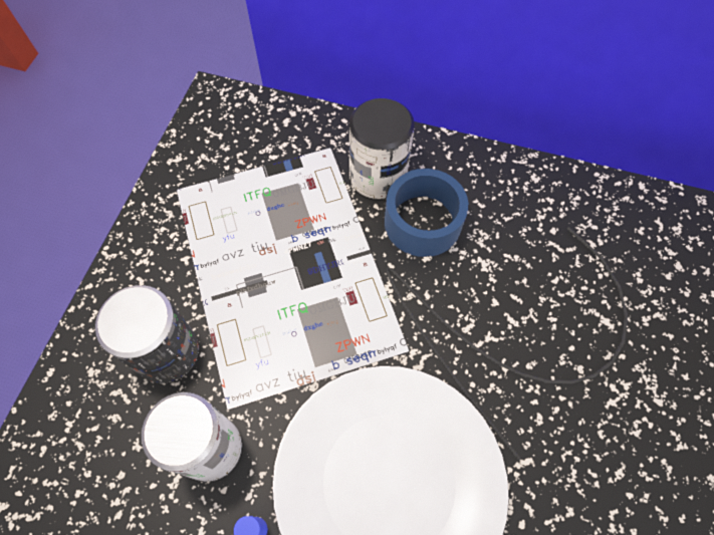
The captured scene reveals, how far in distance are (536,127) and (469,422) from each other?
0.609 metres

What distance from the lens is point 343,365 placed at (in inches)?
24.55

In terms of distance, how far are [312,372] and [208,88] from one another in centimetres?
44.3

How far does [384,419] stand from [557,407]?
7.41 inches

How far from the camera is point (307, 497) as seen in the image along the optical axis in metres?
0.557

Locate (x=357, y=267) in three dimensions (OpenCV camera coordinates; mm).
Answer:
(0, 0, 675)

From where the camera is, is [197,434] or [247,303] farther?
[247,303]

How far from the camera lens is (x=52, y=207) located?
5.926 ft

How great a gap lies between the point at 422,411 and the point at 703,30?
0.626 m

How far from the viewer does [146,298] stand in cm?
53.8

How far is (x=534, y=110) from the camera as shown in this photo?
3.145 feet

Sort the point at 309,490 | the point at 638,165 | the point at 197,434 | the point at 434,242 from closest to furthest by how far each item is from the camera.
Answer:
the point at 197,434
the point at 309,490
the point at 434,242
the point at 638,165

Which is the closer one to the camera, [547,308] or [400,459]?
[400,459]

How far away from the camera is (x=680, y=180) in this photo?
3.298ft

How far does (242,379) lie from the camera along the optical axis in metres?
0.616

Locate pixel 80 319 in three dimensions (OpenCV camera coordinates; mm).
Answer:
(-324, 61, 644)

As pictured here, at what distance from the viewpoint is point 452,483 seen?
56.9 cm
